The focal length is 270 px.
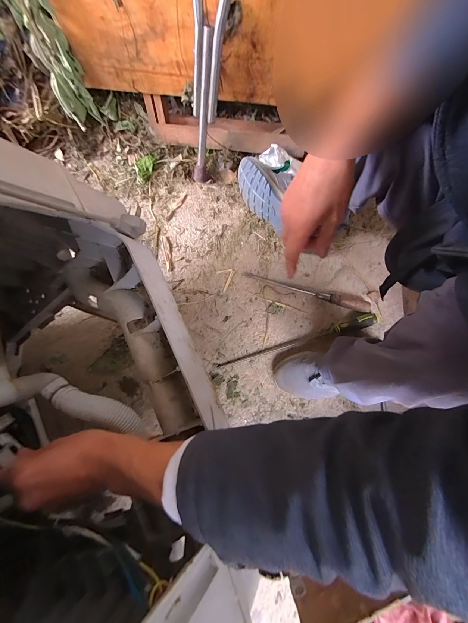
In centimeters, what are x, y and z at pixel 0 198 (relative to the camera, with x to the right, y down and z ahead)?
(-20.5, -9.9, 23.3)

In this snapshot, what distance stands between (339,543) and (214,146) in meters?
0.786

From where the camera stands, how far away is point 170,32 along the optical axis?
498mm

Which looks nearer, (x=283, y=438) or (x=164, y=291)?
(x=283, y=438)

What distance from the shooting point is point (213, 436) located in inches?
10.13

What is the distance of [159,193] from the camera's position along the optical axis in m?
0.708

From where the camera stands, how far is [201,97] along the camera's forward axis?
548 millimetres

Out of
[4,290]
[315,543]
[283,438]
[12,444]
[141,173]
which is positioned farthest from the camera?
[141,173]

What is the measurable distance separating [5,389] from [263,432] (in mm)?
345

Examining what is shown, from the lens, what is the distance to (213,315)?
65.5 centimetres

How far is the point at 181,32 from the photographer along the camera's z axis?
1.629 feet

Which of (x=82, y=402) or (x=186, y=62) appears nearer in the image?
(x=82, y=402)

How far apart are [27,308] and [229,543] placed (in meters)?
0.539

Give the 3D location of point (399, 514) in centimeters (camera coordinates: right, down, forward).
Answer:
(8.2, 10.1, 13.1)

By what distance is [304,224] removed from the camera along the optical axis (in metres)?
0.329

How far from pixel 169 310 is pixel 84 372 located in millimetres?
406

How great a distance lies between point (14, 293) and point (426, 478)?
2.123 feet

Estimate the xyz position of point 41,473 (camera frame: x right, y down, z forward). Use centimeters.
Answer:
(-19.5, 16.4, 26.9)

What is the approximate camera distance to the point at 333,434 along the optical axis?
19.3 cm

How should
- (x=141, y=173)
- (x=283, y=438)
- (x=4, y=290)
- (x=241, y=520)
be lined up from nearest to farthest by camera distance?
1. (x=241, y=520)
2. (x=283, y=438)
3. (x=4, y=290)
4. (x=141, y=173)

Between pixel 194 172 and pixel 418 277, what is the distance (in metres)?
0.573

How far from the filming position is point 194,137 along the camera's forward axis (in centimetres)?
67.9

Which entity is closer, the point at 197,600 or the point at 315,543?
the point at 315,543
